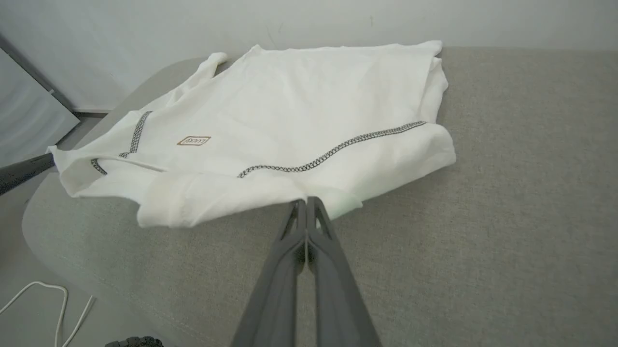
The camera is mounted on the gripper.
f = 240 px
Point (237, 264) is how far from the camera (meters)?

0.230 meters

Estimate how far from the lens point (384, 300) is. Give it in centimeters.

18.7 centimeters

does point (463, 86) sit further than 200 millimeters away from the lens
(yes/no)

Yes

